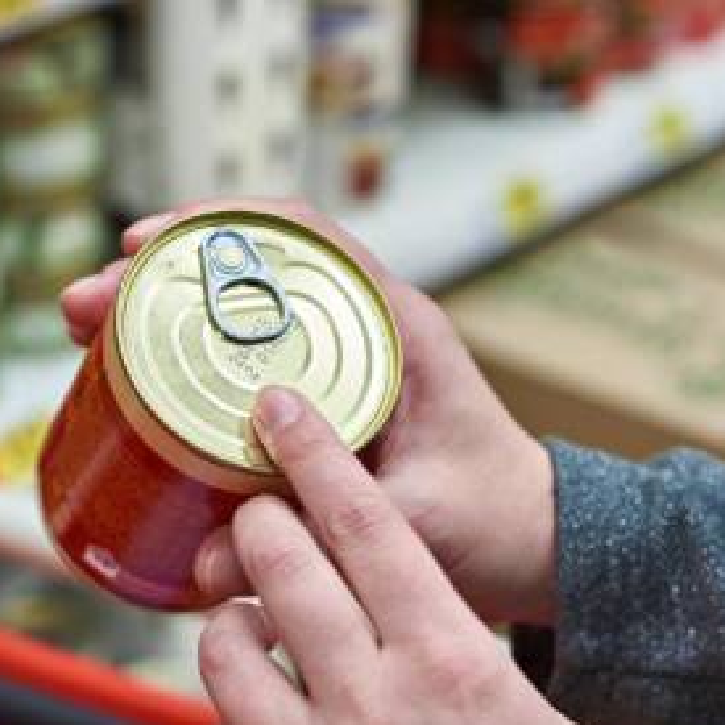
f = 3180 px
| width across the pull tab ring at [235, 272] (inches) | 0.8 |
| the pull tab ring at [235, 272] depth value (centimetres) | 88.8 |
